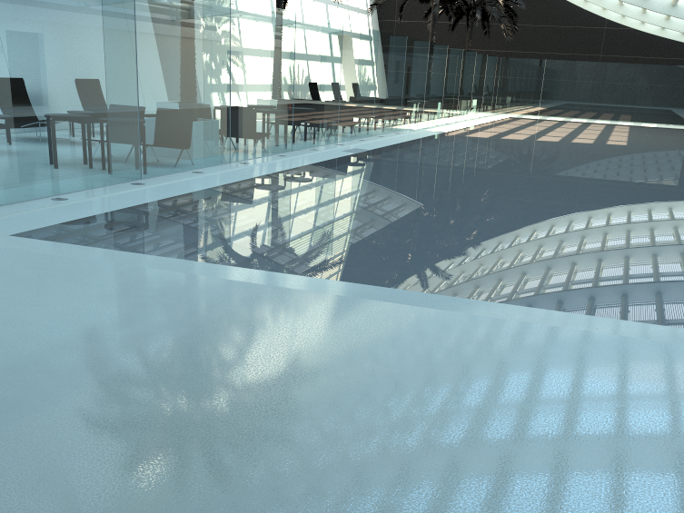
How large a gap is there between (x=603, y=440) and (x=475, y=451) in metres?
0.68

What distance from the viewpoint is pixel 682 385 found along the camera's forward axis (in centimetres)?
460

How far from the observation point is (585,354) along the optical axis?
5059 millimetres

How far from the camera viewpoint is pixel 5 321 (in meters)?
5.09

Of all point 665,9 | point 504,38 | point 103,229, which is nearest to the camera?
point 103,229

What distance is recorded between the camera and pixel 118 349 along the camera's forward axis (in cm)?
470

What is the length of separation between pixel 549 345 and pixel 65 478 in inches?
128

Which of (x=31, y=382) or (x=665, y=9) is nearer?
(x=31, y=382)

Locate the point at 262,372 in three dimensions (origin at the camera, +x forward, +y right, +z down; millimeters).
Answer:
(4441, -448, 656)

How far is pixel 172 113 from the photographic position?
1240cm

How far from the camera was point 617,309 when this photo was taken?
6.35 meters

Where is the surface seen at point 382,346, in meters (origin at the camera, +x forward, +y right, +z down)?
(5.00, 0.26, 0.57)

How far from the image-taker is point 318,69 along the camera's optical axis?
58.8 ft

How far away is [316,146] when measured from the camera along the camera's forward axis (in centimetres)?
1833

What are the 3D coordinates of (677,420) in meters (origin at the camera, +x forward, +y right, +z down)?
(4.07, 1.75, 0.86)

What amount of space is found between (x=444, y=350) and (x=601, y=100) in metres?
37.9

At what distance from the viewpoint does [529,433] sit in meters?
3.82

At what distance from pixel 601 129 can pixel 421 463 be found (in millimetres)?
32035

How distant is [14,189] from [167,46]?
381 centimetres

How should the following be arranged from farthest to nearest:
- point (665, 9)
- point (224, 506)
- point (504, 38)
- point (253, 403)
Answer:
point (504, 38) > point (665, 9) > point (253, 403) > point (224, 506)

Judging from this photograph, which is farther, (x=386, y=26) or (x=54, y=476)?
(x=386, y=26)

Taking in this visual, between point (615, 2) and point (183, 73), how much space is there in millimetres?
26617

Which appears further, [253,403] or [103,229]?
[103,229]
